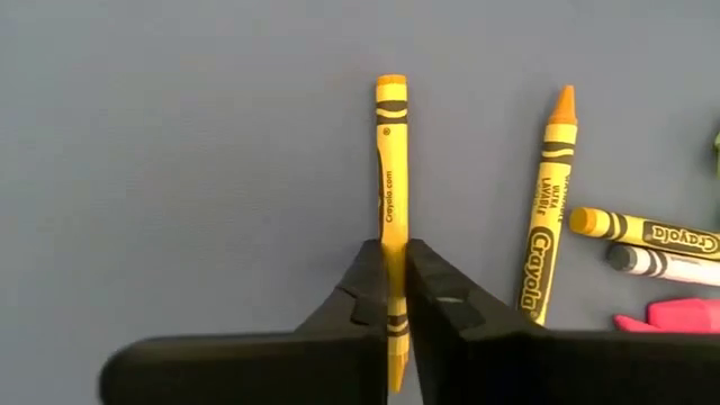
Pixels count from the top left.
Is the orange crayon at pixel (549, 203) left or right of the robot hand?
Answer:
Right.
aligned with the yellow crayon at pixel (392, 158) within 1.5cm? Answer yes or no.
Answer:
No.
